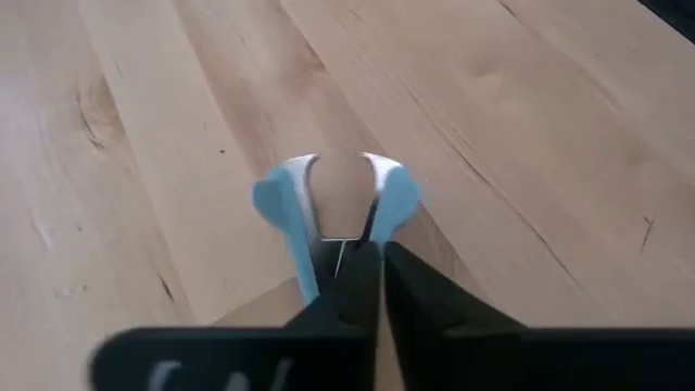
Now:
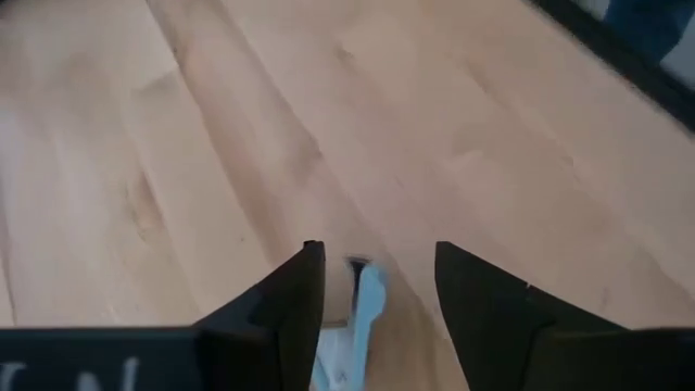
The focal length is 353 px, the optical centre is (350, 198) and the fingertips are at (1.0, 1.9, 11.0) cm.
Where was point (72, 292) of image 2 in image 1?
out of view
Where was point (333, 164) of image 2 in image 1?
[338, 78]
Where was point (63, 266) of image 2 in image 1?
out of view
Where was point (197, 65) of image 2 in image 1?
out of view
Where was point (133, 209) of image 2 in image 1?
[84, 115]
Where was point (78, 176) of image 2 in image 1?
[14, 76]
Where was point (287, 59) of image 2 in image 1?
out of view
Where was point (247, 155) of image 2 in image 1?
[234, 65]
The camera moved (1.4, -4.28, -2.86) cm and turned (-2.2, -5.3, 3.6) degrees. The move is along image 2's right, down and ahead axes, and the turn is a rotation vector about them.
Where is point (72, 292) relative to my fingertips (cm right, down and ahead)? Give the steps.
Match in image 1: out of view, so can't triangulate
Estimated depth: about 18.4 cm
Right of the camera: about -14.7 cm
Down from the camera: about 5.0 cm
Offset = (right, down, depth) - fingertips = (-14.7, 5.0, 18.4) - (1.0, 1.9, 11.0) = (-15.7, 3.1, 7.4) cm
If I closed now, would that point be between the fingertips? no
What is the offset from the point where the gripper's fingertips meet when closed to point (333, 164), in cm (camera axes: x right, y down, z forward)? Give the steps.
Match in image 1: (338, 78)
Lens distortion: small
With the camera's turn undone = (338, 78) rotated by (2.2, 5.3, -3.6) degrees = (363, 63)
Shift in y = 63 - 164 = -101 px
Pixels from centre = 63 - 198 = -135 px
Depth = (focal length * move down - pixels from centre * move ahead) / shift = (353 * (-4.28) - (-135) * (-2.86)) / (-101) = (-1510.84 - 386.1) / (-101) = -1896.94 / (-101) = 18.8 cm
Right of the camera = (x - centre x) * depth / focal length = (333 - 350) * 18.8 / 353 = -0.9 cm
Down from the camera = (y - centre y) * depth / focal length = (164 - 198) * 18.8 / 353 = -1.8 cm
Offset = (right, down, depth) - fingertips = (-0.9, -1.8, 18.8) - (1.0, 1.9, 11.0) = (-1.9, -3.7, 7.8) cm
If I closed now, would that point be between the fingertips? no
